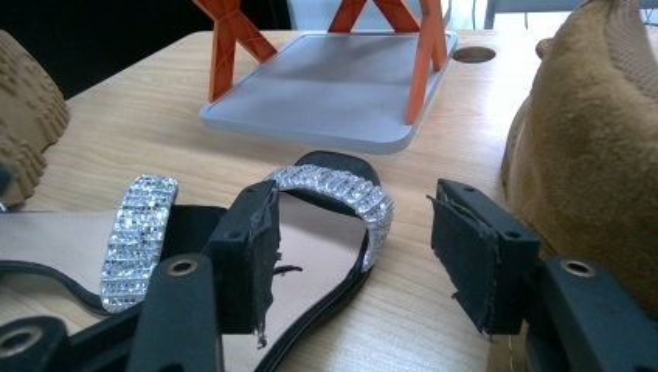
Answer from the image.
(1) Compare the depth of the point at (x=461, y=158) and the point at (x=522, y=262); which is closer to the camera?
Solution: The point at (x=522, y=262).
(2) How do the point at (x=58, y=92) and the point at (x=176, y=151) compare, which is closer to the camera?
Solution: The point at (x=176, y=151).
(3) What's the depth of the point at (x=613, y=76) in this frame? (Unit: m) Round it.
Solution: 0.07 m.
(4) Any idea how far the point at (x=419, y=334) is from the point at (x=613, y=76)? (Unit: m) Round it.
Solution: 0.14 m.
